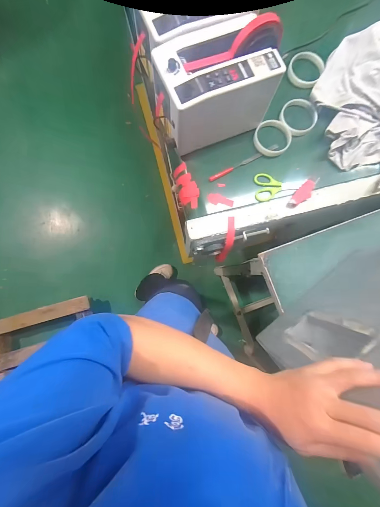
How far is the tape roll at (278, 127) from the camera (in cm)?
53.8
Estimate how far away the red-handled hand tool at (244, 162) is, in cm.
53.5
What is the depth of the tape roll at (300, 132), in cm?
54.2
